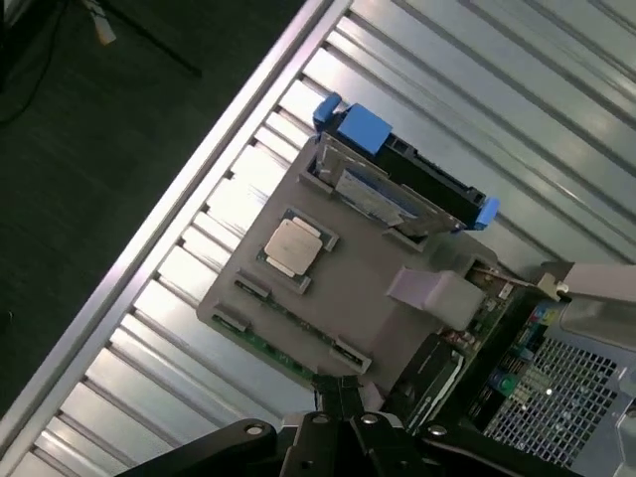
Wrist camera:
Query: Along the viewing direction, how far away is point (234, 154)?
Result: 38.0 cm
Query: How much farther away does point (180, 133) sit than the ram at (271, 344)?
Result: 85.5 cm
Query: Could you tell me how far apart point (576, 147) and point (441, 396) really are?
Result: 28.7 cm
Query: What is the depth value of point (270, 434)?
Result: 9.9 cm
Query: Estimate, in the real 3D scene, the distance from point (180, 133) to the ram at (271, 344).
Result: 103.5 cm
